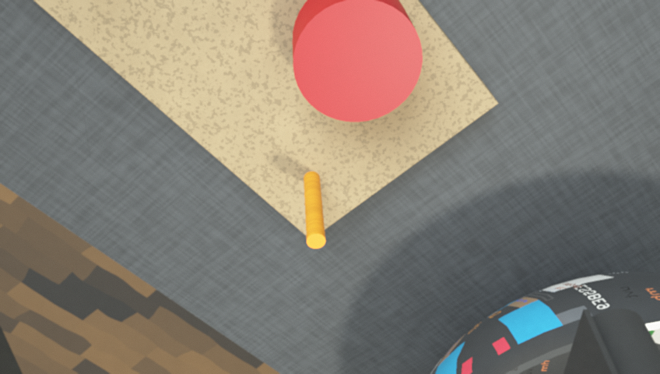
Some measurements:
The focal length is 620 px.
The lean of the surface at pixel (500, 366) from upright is 3°.
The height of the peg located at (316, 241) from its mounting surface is 53 mm.
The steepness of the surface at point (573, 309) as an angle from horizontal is 77°.
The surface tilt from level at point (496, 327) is 65°.
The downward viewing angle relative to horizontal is 57°.
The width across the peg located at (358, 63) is 55 mm.
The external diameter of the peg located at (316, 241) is 9 mm.
